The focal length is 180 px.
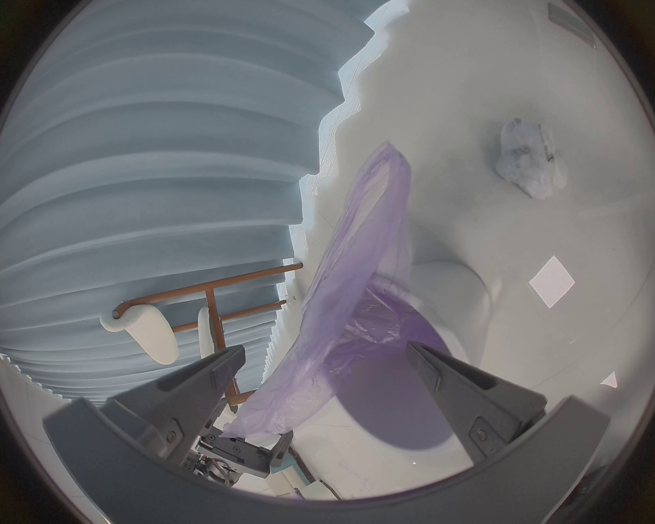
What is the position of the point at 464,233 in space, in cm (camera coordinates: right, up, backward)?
(24.2, 5.1, -26.0)

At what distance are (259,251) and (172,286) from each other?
0.341 metres

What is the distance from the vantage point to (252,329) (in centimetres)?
102.0

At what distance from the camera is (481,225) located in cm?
23.4

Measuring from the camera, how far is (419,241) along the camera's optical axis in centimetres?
33.7

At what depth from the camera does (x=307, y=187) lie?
1.935 feet

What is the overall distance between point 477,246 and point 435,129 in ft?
0.750

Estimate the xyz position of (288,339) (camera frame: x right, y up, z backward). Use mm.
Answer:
(-243, -484, -1046)

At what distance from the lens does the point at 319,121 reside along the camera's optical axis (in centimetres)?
46.9

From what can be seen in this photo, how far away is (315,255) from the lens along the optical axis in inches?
25.74

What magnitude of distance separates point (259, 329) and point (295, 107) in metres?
1.147

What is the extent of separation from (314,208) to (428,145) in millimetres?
396

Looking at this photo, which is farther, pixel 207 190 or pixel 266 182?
pixel 266 182

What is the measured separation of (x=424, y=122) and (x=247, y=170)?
0.464 meters

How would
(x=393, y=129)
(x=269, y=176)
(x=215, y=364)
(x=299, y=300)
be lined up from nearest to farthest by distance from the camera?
(x=215, y=364) → (x=393, y=129) → (x=269, y=176) → (x=299, y=300)

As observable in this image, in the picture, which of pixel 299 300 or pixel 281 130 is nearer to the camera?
pixel 281 130

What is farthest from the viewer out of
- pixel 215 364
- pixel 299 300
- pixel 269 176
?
pixel 299 300

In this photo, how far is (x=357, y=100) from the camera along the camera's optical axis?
36.3cm

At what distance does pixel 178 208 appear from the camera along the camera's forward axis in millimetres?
393

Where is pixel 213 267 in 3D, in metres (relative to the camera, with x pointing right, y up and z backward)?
(-0.399, -0.019, -0.558)

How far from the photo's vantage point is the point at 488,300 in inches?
9.05

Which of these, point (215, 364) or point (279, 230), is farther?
point (279, 230)

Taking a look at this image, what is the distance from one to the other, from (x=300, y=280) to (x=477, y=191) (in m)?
0.701
